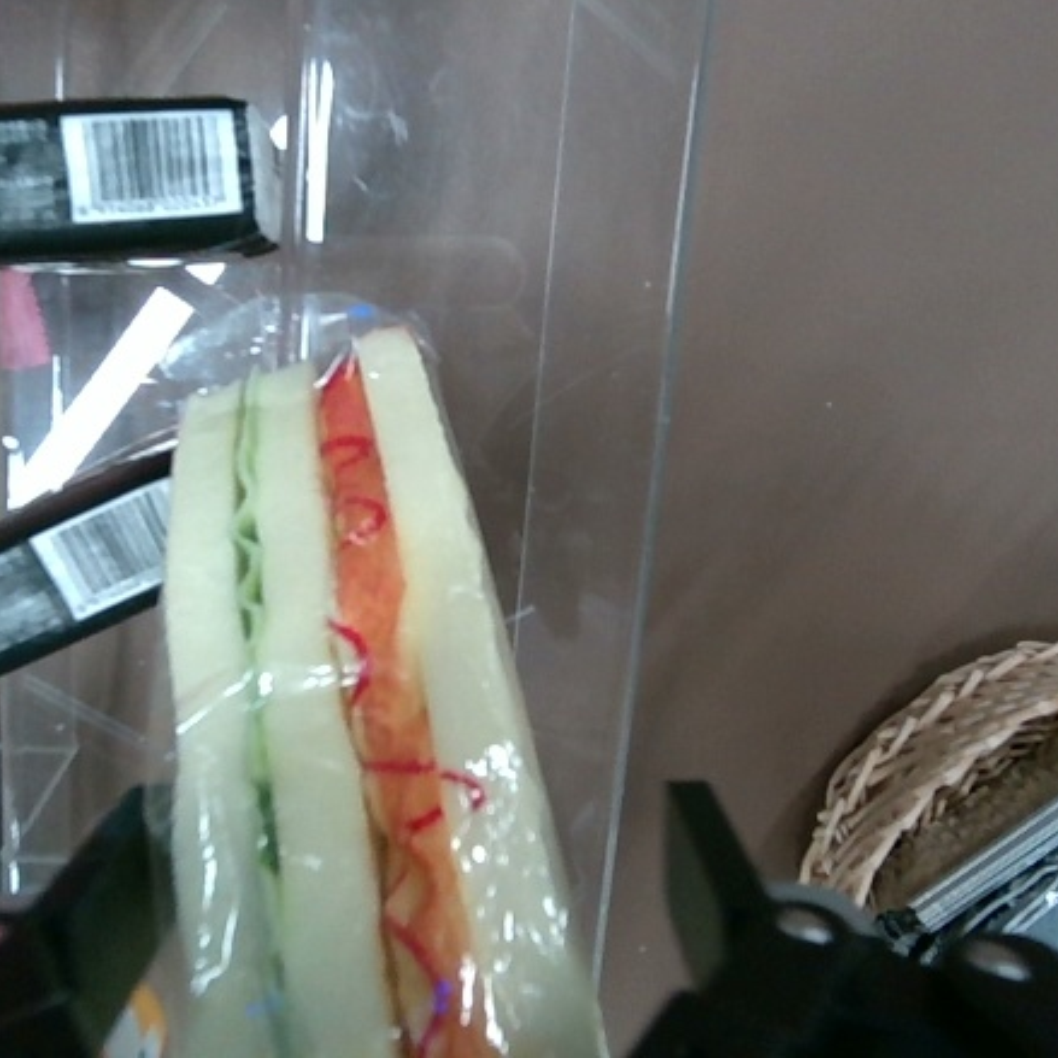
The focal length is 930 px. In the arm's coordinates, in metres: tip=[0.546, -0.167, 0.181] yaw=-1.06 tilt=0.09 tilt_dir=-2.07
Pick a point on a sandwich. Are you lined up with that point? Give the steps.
Sandwich: pixel (345, 721)
Where the gripper would land: (429, 799)
Gap right in the image ~ -0.012 m
Gap up in the image ~ 0.022 m
Image right, in the arm's axes = (cos(yaw), sin(yaw)) = (cos(-1.06), sin(-1.06)) = (0.489, -0.872)
Image up, in the arm's axes = (-sin(yaw), cos(yaw)) = (0.872, 0.489)
Move = gap right * image right + gap up * image up = -0.012 * (0.489, -0.872) + 0.022 * (0.872, 0.489) = (0.013, 0.021) m
Goal = tip + move = (0.546, -0.167) + (0.013, 0.021) = (0.559, -0.146) m
Length of the move = sqrt(0.013**2 + 0.021**2) = 0.025 m
Lined up (within 0.02 m)? 0.025 >= 0.02, so no
